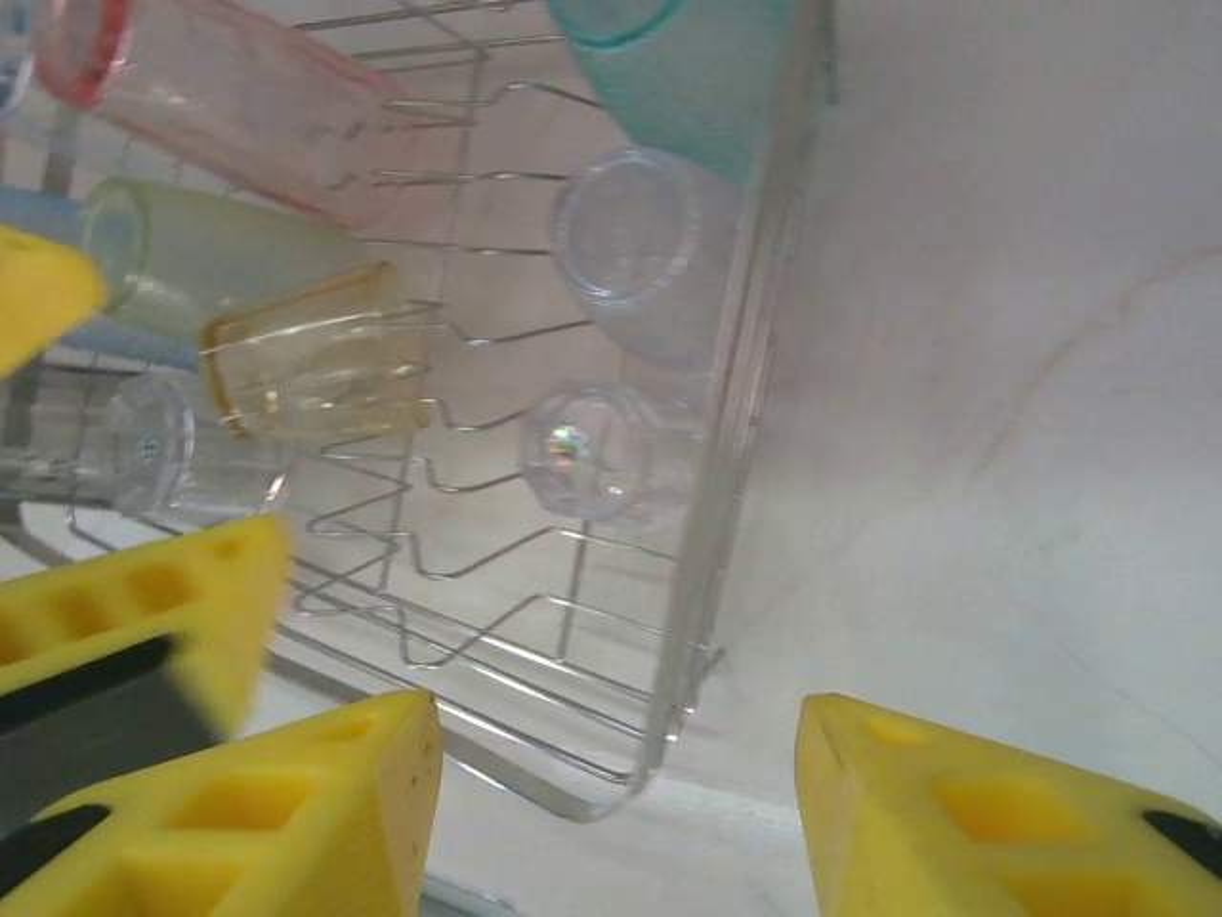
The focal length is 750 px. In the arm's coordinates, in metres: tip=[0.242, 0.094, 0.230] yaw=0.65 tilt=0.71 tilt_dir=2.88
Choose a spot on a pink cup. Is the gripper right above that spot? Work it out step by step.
Pink cup: pixel (231, 98)
Going straight down, the gripper lands at: (885, 586)
Error right in the picture ≈ -0.236 m
Error up in the picture ≈ 0.200 m
Picture right, in the arm's axes = (cos(yaw), sin(yaw)) = (cos(0.65), sin(0.65)) = (0.796, 0.605)
Picture up, in the arm's axes = (-sin(yaw), cos(yaw)) = (-0.605, 0.796)
Move = error right × picture right + error up × picture up = -0.236 × (0.796, 0.605) + 0.200 × (-0.605, 0.796) = (-0.309, 0.016) m
New position = tip + move = (0.242, 0.094) + (-0.309, 0.016) = (-0.067, 0.110) m
Distance to move = √((-0.309)² + 0.016²) = 0.309 m
Lined up (within 0.02 m)? 0.309 ≥ 0.02, so no
